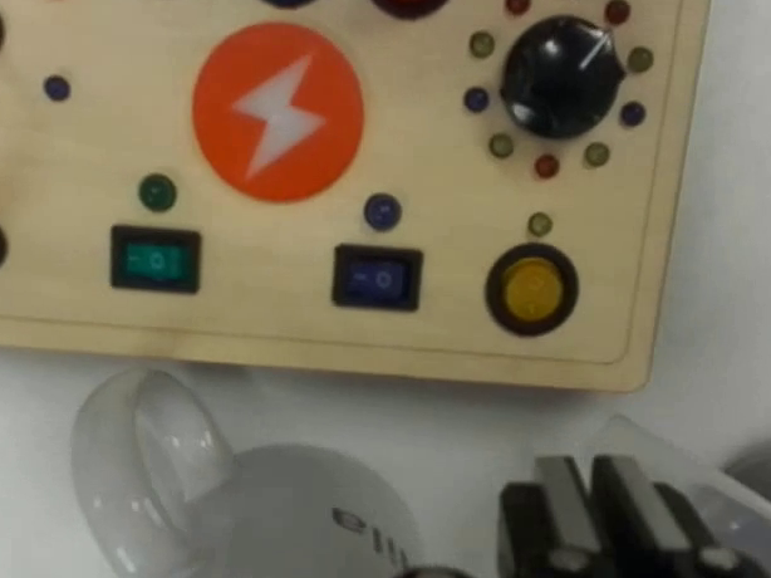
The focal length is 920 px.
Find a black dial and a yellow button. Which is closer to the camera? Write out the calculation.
Black dial: at (565, 68), depth ≈ 19.9 cm
Yellow button: at (536, 294), depth ≈ 22.7 cm
Depths: 19.9 < 22.7
Closer: black dial
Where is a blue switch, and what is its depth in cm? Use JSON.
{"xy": [376, 278], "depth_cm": 22.3}
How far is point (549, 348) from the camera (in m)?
0.231
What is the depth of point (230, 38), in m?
0.209
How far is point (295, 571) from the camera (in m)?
0.187
